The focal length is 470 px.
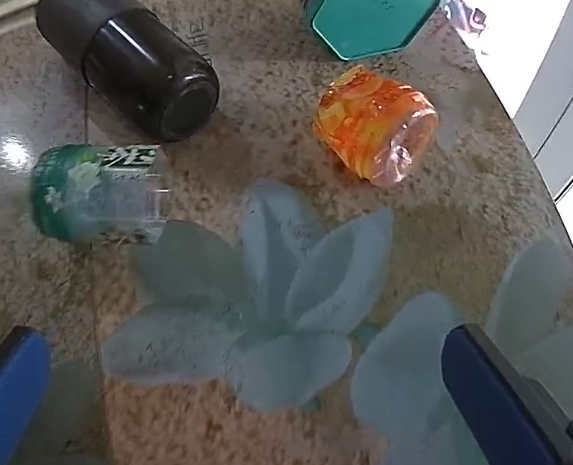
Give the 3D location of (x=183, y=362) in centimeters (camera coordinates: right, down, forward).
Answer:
(-5.9, 7.8, 26.6)

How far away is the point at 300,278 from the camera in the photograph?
0.284 meters

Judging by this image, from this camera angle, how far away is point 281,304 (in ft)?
0.913

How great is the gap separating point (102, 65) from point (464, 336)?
0.925 feet

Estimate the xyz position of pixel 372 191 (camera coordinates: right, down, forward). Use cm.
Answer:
(5.6, -2.6, 30.5)

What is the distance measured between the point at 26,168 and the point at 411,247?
0.289m

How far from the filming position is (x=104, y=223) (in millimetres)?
253

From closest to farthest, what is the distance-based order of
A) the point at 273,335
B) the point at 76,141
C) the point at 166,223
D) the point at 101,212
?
the point at 101,212 < the point at 273,335 < the point at 166,223 < the point at 76,141

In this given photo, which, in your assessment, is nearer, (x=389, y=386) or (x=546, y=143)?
(x=389, y=386)

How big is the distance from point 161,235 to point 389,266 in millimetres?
146

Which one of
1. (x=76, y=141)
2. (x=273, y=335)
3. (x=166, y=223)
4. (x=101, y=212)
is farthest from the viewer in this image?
(x=76, y=141)

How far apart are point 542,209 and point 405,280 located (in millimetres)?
116

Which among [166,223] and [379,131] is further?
[166,223]

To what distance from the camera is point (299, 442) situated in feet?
0.806

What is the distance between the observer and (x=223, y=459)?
0.243 m

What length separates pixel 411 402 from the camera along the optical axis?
25.1 centimetres

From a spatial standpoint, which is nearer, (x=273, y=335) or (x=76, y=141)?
(x=273, y=335)

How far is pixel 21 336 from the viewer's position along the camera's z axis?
0.098 m

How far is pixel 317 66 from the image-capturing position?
1.146 feet

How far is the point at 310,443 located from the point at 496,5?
1.498m

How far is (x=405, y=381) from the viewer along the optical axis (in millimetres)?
257

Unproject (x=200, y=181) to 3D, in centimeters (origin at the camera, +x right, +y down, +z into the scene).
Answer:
(-5.8, -3.4, 31.4)

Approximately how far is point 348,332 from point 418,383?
5.2cm
